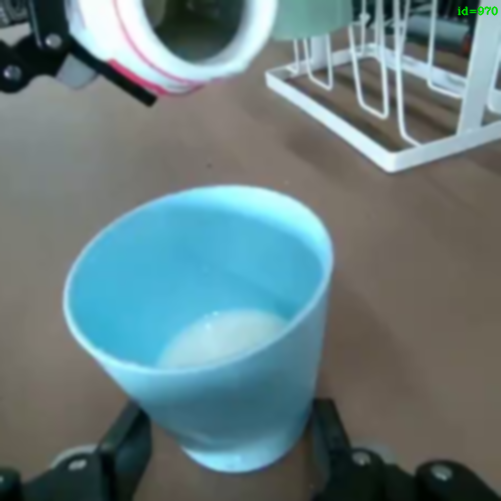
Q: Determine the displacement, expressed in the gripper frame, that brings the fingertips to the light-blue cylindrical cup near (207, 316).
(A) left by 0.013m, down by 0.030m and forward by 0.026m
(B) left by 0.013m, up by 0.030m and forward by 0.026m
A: B
